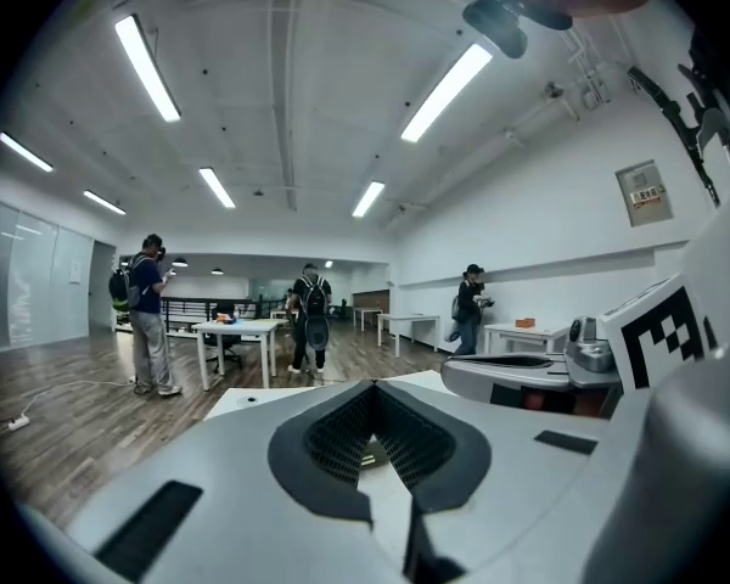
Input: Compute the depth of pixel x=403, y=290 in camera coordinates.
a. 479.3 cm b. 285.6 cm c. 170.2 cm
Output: a
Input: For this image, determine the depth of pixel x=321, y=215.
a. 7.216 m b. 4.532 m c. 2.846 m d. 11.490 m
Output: b
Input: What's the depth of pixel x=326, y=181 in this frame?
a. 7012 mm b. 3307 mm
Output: b
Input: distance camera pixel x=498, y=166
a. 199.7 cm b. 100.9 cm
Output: a
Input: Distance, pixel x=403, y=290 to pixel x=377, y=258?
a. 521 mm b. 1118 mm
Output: b
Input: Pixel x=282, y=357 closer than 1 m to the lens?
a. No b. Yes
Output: a
